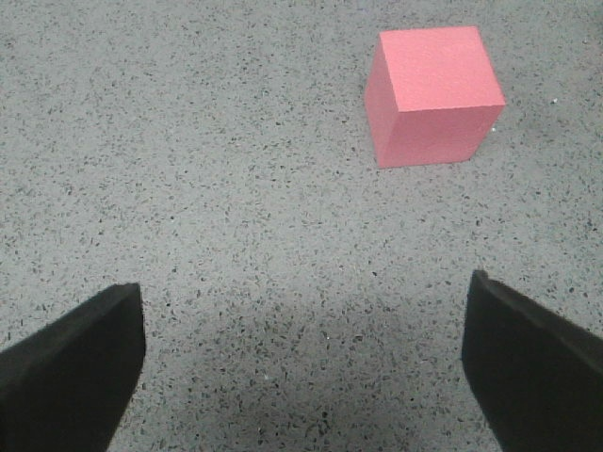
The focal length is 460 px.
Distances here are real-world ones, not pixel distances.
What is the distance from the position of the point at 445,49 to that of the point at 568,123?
117 mm

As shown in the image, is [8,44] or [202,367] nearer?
[202,367]

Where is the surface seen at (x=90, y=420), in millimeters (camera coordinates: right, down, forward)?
(-37, 38, 82)

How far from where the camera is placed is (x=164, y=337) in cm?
24.4

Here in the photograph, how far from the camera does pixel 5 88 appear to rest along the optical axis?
31.4 centimetres

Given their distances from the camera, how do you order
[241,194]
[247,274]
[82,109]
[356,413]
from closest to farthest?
[356,413], [247,274], [241,194], [82,109]

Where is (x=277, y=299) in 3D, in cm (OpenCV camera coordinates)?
(-1.4, 5.2, 25.5)

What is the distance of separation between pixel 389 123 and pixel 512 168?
9.5 cm

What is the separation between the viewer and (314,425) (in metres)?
0.23

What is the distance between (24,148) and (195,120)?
0.350 feet

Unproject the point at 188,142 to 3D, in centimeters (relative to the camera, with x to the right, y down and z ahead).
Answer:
(-7.3, -4.0, 30.0)

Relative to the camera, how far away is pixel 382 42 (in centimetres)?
26.8

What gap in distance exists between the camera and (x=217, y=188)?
11.23 inches

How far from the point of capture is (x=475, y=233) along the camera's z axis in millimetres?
278

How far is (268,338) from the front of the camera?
0.24m

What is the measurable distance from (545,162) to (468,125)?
0.08 m

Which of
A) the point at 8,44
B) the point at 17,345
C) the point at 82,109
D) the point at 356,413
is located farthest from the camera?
the point at 8,44

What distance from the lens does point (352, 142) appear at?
30.4 cm

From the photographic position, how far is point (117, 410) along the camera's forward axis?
0.302 ft

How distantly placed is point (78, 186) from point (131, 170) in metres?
0.03

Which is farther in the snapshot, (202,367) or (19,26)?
(19,26)

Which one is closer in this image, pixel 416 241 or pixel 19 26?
pixel 416 241

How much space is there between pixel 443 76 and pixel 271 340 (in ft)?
0.56
